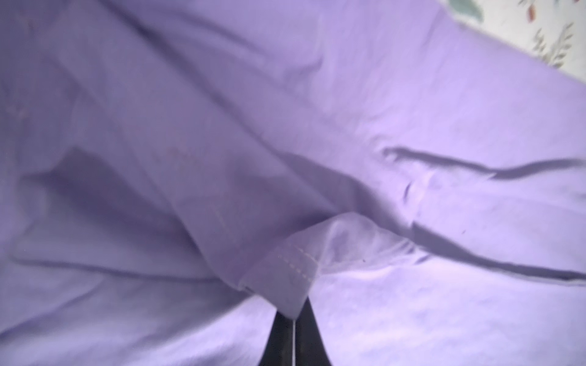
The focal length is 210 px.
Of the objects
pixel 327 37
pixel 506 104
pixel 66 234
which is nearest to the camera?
pixel 66 234

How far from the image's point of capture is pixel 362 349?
0.402 feet

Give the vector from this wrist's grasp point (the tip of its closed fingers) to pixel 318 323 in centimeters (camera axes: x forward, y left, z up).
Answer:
(2.3, -1.5, -2.4)

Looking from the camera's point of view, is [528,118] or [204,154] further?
[528,118]

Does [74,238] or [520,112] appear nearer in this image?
[74,238]

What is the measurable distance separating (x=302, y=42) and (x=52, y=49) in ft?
0.36

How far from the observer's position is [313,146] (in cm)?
11.2

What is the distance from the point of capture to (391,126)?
0.401ft

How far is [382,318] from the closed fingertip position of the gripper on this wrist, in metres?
0.07

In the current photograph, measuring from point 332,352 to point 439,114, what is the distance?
0.15m

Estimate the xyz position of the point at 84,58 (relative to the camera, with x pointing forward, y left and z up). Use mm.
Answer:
(88, 90, 50)

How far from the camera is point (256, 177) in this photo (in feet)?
0.35

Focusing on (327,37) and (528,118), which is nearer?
(327,37)

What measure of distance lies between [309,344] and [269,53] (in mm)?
117

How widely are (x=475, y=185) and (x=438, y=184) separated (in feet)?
0.10

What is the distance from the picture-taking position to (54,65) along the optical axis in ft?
0.29

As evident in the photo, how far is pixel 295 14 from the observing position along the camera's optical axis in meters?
0.11

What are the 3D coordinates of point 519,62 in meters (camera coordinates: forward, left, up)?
(0.141, -0.156, 0.078)

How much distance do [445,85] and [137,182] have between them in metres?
0.18

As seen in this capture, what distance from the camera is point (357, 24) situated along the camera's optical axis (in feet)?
0.37

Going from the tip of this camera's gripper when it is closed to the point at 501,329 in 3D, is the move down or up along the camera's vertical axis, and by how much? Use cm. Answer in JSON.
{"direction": "down", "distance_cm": 5.1}

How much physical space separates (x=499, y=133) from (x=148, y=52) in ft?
0.70

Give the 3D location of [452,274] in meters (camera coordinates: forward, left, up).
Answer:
(0.136, -0.106, -0.057)

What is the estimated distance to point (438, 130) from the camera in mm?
130

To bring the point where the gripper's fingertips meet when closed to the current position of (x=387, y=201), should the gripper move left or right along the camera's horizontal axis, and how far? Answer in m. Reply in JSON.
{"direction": "right", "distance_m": 0.057}

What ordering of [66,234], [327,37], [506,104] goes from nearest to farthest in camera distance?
[66,234]
[327,37]
[506,104]

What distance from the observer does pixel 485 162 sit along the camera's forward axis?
140 mm
